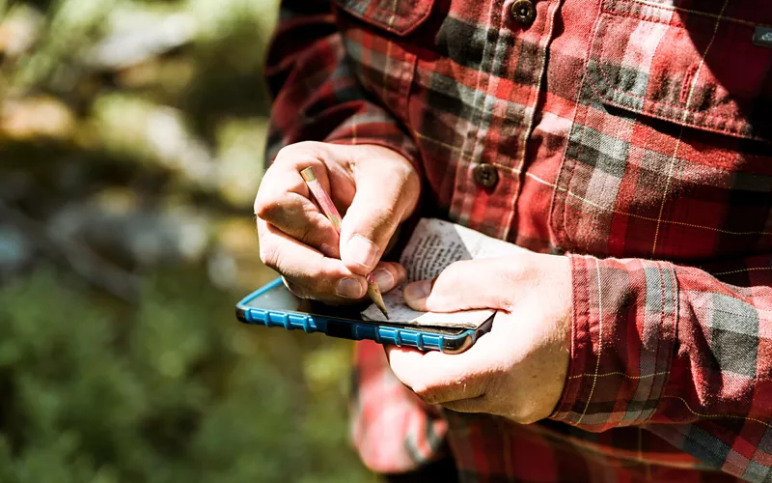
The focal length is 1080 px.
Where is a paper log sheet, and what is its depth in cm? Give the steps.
Pixel: (431, 263)
Edges: (387, 321), (478, 232)
Span in pixels = √((478 − 387)² + (321 − 232)²) = 127 px
True span ≈ 8.2 cm
Distance = focal length × true span ÷ span in pixels = 1080 × 8.2 ÷ 127 = 69.7 cm
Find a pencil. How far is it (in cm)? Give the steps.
Pixel: (335, 221)
Edges: (306, 169), (387, 318)
Span in pixels = √((387 − 306)² + (318 − 169)²) = 170 px
True span ≈ 10.4 cm
Distance = focal length × true span ÷ span in pixels = 1080 × 10.4 ÷ 170 = 66.1 cm
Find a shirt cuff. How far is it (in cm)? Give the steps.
Pixel: (618, 342)
Edges: (602, 429), (633, 259)
Span in pixels = √((633 − 602)² + (429 − 259)²) = 173 px
True span ≈ 9.9 cm
Distance = focal length × true span ÷ span in pixels = 1080 × 9.9 ÷ 173 = 61.8 cm
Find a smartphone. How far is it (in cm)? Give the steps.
Pixel: (347, 321)
Edges: (239, 303), (473, 342)
Span in pixels = √((473 − 239)² + (342 − 303)²) = 237 px
True span ≈ 14.4 cm
Distance = focal length × true span ÷ span in pixels = 1080 × 14.4 ÷ 237 = 65.6 cm
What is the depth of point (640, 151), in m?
0.632
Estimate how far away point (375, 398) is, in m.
0.919
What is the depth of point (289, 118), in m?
0.785
